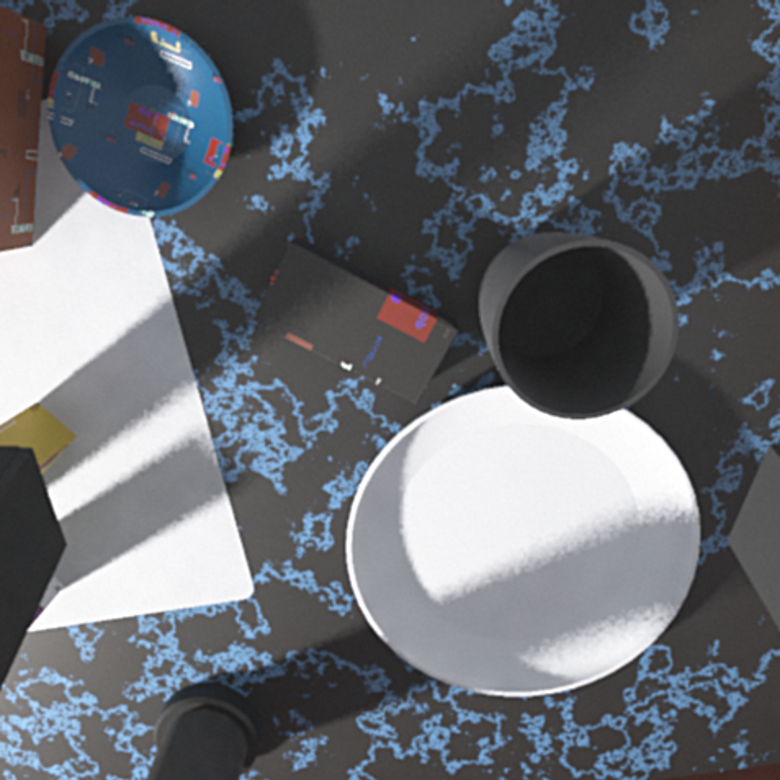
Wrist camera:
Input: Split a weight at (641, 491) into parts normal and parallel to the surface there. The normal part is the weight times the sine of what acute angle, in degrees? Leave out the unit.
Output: 75
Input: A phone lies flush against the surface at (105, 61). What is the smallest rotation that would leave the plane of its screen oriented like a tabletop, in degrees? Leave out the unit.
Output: 41
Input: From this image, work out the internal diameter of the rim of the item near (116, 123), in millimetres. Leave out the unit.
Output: 109
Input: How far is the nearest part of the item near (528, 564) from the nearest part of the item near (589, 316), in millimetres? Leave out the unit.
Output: 10
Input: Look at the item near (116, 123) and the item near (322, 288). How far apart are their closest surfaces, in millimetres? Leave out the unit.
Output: 59
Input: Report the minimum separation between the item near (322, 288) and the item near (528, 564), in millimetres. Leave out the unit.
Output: 14
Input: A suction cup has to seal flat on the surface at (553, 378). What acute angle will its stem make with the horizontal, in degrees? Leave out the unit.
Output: 3
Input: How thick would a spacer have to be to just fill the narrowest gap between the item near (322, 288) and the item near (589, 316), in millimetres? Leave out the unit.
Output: 15
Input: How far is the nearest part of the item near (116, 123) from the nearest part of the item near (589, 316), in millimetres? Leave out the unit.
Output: 179
